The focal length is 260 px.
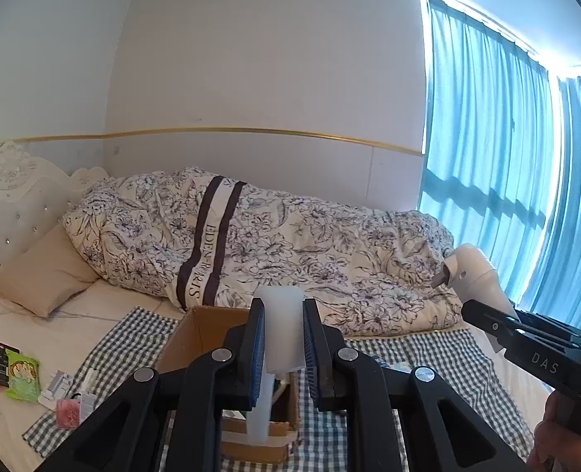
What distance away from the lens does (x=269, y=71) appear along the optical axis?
1219 millimetres

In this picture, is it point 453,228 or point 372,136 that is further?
point 453,228

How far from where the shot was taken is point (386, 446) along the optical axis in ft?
0.12

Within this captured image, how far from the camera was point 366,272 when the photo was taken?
0.82m

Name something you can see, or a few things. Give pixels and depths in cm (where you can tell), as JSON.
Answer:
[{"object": "pillow", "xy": [43, 277]}, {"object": "flowered quilt", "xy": [292, 248], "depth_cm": 91.7}, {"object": "open cardboard box", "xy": [205, 330], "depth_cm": 52.8}, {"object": "translucent white strap", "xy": [279, 318], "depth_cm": 11.3}]

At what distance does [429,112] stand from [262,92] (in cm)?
101.3

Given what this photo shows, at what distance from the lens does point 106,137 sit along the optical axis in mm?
1306

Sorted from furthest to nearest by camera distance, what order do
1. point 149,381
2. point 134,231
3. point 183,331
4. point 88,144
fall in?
1. point 88,144
2. point 134,231
3. point 183,331
4. point 149,381

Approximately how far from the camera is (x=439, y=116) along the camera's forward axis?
1.28 metres

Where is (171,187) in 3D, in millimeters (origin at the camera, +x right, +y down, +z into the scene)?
(-477, -198, 940)

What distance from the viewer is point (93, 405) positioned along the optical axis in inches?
12.12

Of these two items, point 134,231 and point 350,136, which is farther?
point 350,136

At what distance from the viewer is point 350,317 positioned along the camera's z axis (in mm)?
660

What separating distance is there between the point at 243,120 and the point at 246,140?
0.12 metres

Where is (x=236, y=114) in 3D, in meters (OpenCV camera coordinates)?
(-0.295, -0.681, 1.295)

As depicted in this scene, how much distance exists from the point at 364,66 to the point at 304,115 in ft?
1.57

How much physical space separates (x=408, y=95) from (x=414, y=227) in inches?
33.91

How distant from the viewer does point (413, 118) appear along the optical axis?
125.5 cm
